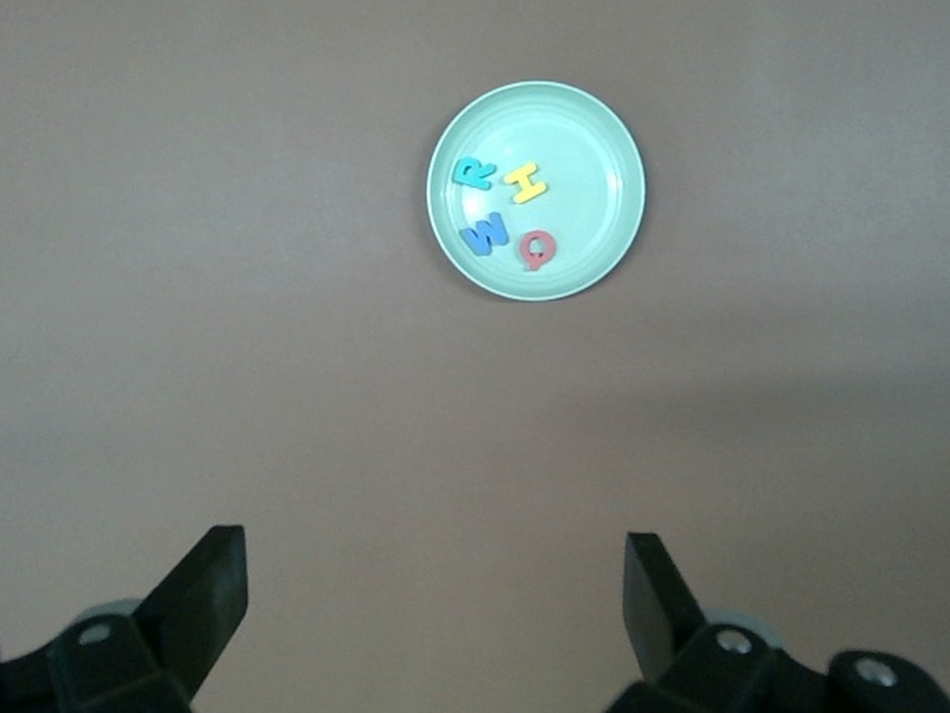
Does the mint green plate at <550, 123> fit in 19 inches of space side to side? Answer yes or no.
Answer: Yes
